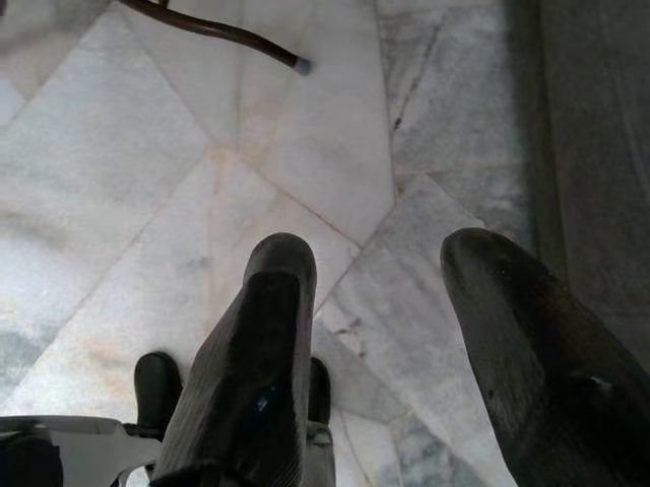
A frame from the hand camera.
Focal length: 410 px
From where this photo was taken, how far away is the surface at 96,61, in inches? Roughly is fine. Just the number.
29

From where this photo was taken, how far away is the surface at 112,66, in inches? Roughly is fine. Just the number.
29

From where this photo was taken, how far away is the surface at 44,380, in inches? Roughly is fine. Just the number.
26

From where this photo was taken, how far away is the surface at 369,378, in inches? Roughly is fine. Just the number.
25

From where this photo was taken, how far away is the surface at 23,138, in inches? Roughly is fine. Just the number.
28

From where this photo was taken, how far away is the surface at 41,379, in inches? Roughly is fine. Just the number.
26

